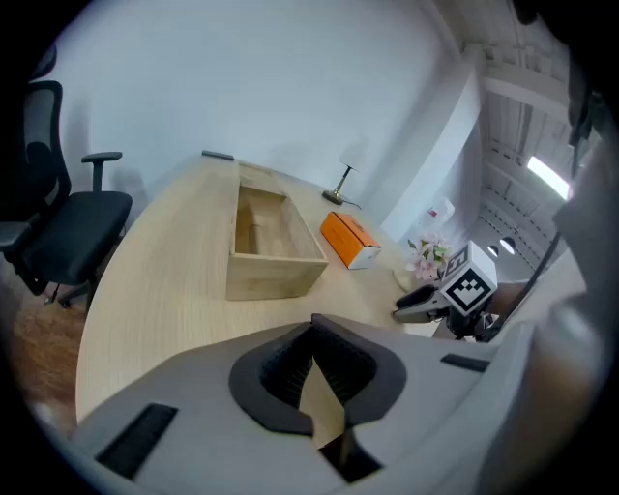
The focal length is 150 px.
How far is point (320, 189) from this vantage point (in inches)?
36.21

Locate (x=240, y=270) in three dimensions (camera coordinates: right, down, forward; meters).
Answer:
(-0.072, 0.025, 0.139)

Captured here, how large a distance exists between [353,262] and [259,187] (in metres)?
0.268

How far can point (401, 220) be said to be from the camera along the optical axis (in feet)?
4.245

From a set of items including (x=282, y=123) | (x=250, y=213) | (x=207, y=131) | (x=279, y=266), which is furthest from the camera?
(x=282, y=123)

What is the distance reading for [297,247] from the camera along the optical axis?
246mm

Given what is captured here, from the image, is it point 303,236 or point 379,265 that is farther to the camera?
point 379,265

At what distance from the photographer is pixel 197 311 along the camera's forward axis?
13.2 centimetres

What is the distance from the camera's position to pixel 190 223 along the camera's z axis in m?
0.219

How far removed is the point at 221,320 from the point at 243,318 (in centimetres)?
2.6

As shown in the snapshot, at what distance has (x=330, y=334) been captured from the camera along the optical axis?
0.083 m

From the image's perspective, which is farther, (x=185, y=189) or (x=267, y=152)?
(x=267, y=152)

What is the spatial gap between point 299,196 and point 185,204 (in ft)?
1.412

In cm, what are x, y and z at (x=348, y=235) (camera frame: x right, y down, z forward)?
(9.0, -2.4, 34.2)

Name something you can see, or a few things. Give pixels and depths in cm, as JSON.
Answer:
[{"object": "long open wooden container", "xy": [275, 273], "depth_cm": 15.9}, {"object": "orange tissue box", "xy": [349, 240], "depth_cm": 33.8}]

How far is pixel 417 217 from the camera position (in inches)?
53.95

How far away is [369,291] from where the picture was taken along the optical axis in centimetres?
30.6

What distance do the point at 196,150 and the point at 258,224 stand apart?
0.683 m
